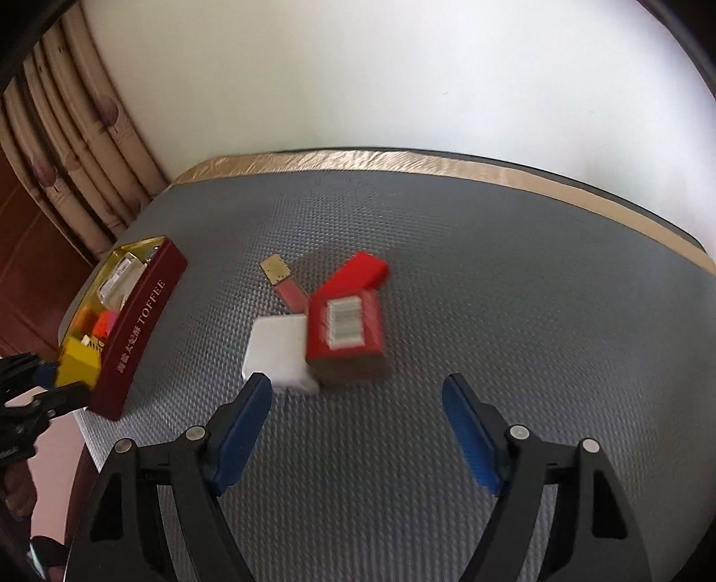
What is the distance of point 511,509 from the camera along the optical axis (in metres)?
0.042

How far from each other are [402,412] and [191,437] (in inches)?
5.06

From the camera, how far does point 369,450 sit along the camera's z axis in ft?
0.516

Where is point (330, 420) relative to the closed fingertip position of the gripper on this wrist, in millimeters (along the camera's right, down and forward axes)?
(-18, 42, 44)

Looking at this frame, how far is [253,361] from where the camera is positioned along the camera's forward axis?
177mm

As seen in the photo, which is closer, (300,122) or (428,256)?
(428,256)

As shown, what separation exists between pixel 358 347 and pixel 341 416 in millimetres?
57

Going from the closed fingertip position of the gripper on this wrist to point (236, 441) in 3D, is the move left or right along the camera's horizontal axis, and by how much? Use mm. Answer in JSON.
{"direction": "left", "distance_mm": 43}

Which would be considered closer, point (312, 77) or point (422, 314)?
point (422, 314)

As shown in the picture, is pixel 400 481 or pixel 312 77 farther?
pixel 312 77

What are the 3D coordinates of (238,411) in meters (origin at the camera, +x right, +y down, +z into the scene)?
(-0.044, 0.040, 0.092)

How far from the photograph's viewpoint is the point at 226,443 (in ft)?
0.247

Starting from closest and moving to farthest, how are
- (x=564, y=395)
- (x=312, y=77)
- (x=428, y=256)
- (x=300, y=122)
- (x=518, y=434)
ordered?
(x=518, y=434) → (x=564, y=395) → (x=428, y=256) → (x=312, y=77) → (x=300, y=122)

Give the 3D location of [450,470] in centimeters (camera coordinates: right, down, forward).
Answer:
(5.8, 10.2, 13.9)

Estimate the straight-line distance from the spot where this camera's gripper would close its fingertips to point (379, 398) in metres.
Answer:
0.055

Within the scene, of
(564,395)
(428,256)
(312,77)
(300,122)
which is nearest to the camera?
(564,395)

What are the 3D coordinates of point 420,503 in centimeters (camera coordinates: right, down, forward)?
(3.9, 12.0, 13.1)

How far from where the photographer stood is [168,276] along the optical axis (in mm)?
288

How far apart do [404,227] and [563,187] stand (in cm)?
22.3

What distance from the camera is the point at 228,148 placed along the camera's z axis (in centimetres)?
52.9

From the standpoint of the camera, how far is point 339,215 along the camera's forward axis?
0.293 m

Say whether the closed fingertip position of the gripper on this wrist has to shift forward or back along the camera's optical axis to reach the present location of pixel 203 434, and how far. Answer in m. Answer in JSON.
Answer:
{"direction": "back", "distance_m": 0.052}

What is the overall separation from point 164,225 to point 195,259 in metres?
0.205

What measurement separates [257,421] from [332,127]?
0.448 meters

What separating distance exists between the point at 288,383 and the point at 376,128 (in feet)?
1.254

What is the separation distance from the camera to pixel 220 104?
1.364 ft

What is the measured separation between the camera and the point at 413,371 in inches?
7.12
